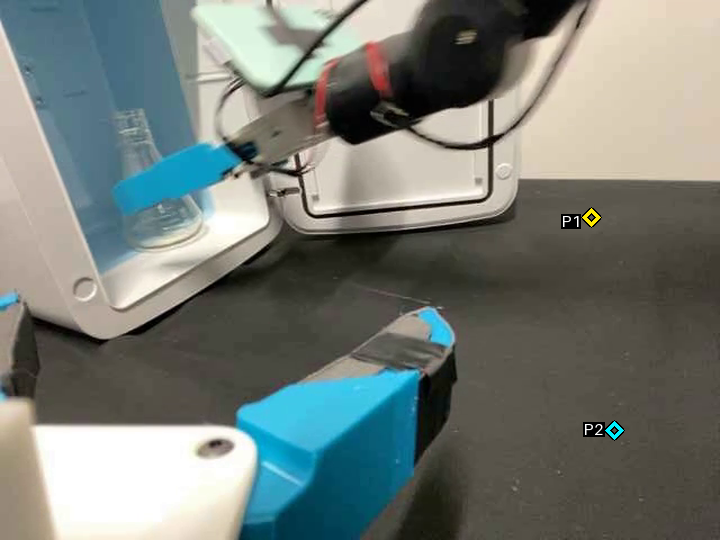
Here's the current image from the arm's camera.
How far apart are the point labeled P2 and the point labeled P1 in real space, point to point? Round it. Around 32 centimeters
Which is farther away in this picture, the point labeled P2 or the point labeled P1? The point labeled P1
